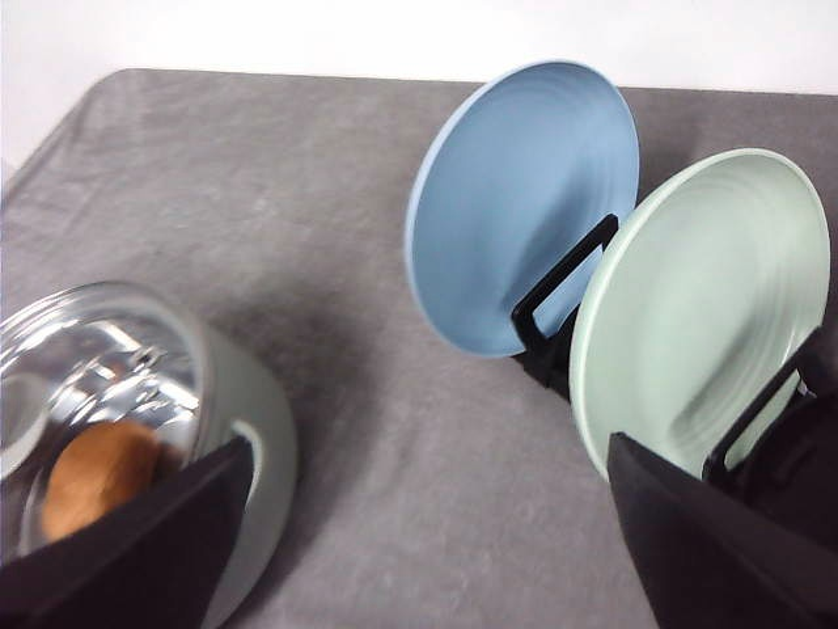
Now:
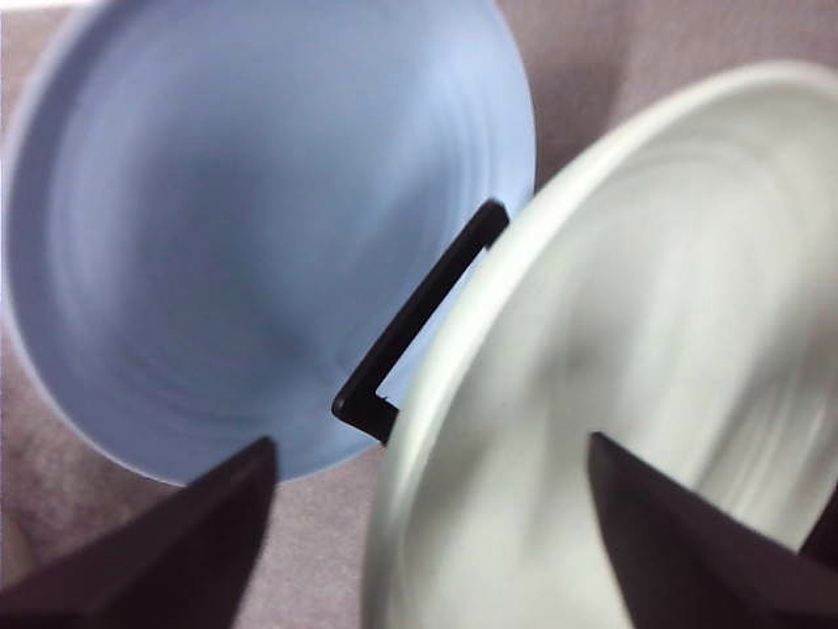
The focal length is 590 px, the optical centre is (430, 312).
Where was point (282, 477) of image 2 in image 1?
[474, 349]
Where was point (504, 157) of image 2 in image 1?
[617, 191]
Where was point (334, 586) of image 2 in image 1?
[483, 434]
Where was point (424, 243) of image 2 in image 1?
[566, 233]
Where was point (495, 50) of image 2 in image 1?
[622, 132]
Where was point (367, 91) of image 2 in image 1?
[553, 145]
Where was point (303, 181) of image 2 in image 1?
[513, 187]
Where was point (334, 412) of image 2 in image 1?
[512, 316]
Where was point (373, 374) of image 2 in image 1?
[536, 295]
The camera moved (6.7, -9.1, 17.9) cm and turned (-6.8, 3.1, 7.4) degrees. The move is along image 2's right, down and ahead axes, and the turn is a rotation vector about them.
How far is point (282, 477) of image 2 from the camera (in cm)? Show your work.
Same point in image 1: (474, 349)
Lens distortion: small
With the camera's turn undone = (474, 349) rotated by (6.8, -3.1, -7.4) degrees = (442, 275)
Shift in y = 275 - 477 = -202 px
Pixels from centre = 275 - 312 = -37 px
Depth = (focal length * move down - pixels from centre * move ahead) / shift = (590 * (-9.1) - (-37) * 17.9) / (-202) = (-5369 - (-662.3)) / (-202) = -4706.7 / (-202) = 23.3 cm
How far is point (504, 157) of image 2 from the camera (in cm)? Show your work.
Same point in image 1: (617, 191)
Lens distortion: small
With the camera's turn undone = (617, 191) rotated by (6.8, -3.1, -7.4) degrees = (566, 97)
Shift in x = 566 - 504 = 62 px
Pixels from centre = 566 - 430 = 136 px
Depth = (focal length * move right - pixels from centre * move ahead) / shift = (590 * 6.7 - 136 * 17.9) / 62 = (3953 - 2434.4) / 62 = 1518.6 / 62 = 24.5 cm
